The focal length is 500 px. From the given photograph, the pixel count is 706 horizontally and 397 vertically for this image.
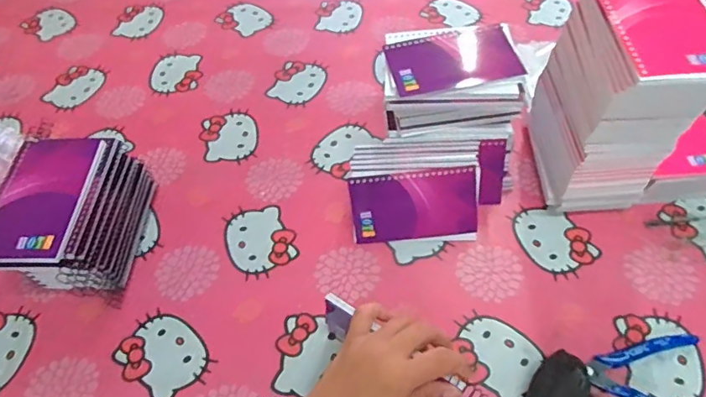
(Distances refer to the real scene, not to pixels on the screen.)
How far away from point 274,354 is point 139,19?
585 millimetres

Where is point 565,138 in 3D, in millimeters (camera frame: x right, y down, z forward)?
(212, -61, 491)

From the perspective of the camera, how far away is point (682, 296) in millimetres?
491

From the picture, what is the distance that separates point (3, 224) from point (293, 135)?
1.034 ft

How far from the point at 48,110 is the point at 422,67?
515 millimetres

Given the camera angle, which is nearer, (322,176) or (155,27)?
(322,176)

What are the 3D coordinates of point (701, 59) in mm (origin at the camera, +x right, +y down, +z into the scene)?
(261, -105, 366)

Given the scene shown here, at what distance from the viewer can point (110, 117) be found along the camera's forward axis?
0.661 m

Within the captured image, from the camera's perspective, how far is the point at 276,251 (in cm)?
54.3

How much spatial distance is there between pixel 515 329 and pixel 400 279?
0.396 ft

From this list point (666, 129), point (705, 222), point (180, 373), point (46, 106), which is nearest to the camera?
point (666, 129)

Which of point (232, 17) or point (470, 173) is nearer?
point (470, 173)

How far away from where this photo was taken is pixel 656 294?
495 millimetres

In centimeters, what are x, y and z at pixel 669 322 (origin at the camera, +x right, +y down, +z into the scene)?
(30.3, 11.8, 47.8)

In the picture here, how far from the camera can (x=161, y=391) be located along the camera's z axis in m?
0.471

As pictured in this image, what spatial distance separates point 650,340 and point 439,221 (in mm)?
222

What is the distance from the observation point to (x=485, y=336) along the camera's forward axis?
48.3cm

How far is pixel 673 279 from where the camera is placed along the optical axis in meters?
0.501

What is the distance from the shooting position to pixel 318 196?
1.896 ft

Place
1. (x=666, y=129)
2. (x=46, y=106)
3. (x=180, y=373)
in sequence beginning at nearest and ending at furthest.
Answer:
(x=666, y=129), (x=180, y=373), (x=46, y=106)

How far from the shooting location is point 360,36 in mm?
726

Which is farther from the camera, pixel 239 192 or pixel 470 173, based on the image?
pixel 239 192

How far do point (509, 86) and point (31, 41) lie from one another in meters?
0.737
